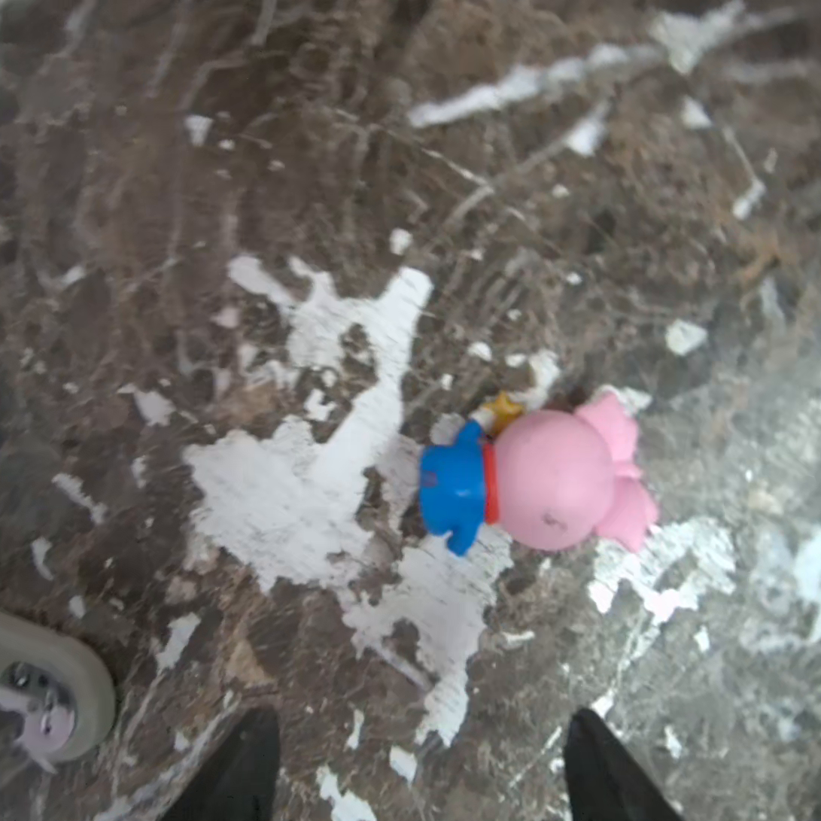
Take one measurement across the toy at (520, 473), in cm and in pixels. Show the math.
Real size ≈ 5.0 cm
Edge pixels: (421, 475), (641, 471)
Size in pixels = √((641 - 421)² + (475 - 471)²) = 220 px
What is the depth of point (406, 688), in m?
0.14
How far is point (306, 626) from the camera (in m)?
0.15
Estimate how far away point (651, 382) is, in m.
0.12
